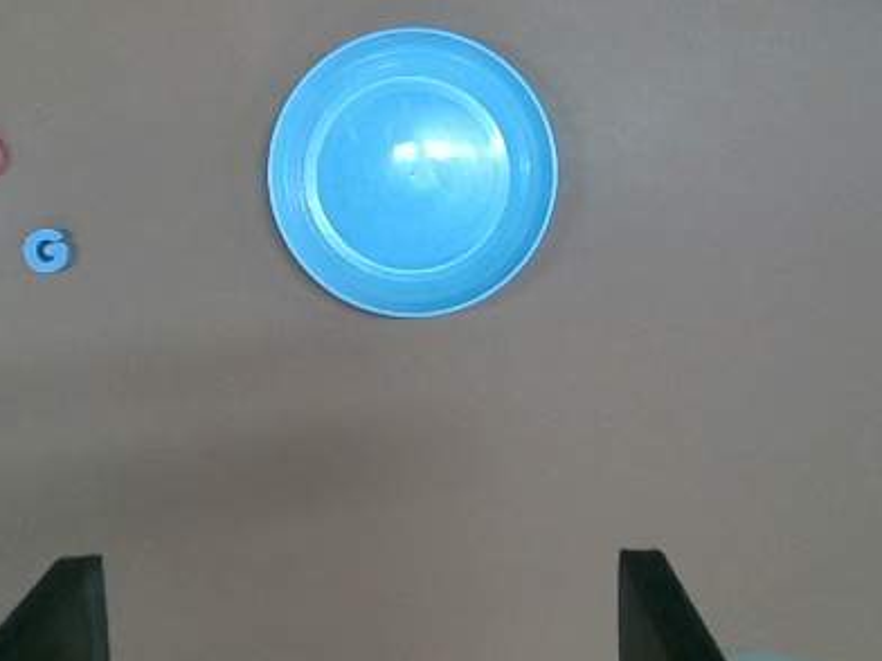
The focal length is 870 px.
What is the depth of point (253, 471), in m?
0.631
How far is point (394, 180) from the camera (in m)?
0.614
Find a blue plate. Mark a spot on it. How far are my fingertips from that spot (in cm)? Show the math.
Where the fingertips would meet: at (361, 567), depth ≈ 16.4 cm
Blue plate: at (410, 151), depth ≈ 61.3 cm
Forward = object depth - fingertip depth = 61.3 - 16.4 = 44.9 cm
Right of the fingertips ≈ 0.5 cm
Down from the fingertips ≈ -12.9 cm
Straight-line distance = sqrt(forward^2 + right^2 + down^2) = sqrt(44.9^2 + 0.5^2 + (-12.9)^2) = 46.7 cm
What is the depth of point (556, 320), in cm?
62.5
